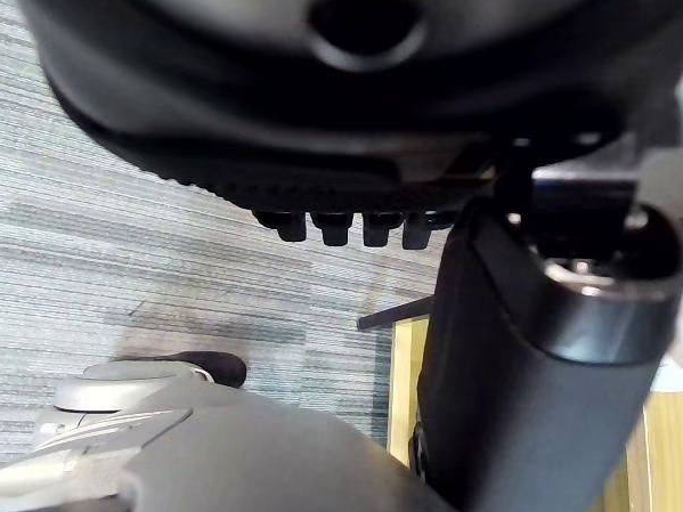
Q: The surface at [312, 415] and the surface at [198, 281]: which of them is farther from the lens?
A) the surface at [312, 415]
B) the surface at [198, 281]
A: B
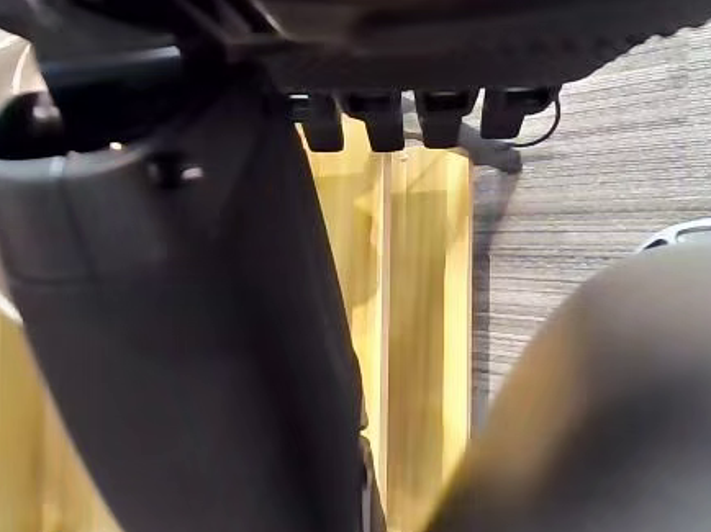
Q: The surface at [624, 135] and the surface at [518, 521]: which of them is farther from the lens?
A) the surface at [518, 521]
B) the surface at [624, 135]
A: B
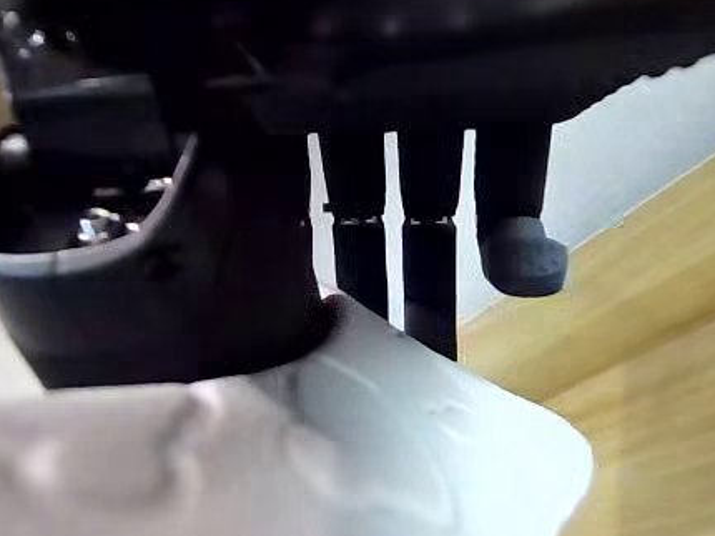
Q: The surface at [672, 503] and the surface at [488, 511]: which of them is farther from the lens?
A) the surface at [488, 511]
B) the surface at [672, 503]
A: B
